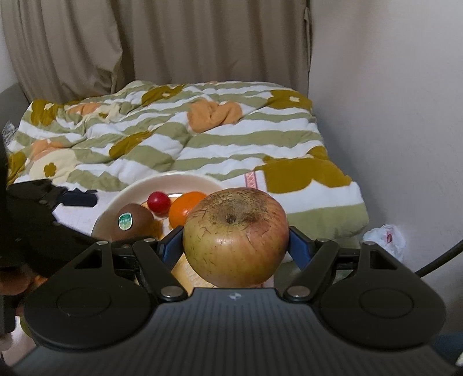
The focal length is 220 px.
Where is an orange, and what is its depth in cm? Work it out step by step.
Location: (181, 208)
Endpoints: (169, 224), (195, 191)
Span in the image = √((195 - 169)² + (224 - 191)²) = 42 px
Actual span ≈ 5.1 cm
Distance = focal length · actual span / span in the image = 220 · 5.1 / 42 = 26.7 cm
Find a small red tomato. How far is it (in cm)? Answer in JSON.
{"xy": [158, 202], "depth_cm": 27.4}
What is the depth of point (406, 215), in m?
0.465
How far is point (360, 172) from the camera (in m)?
0.720
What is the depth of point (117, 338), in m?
0.035
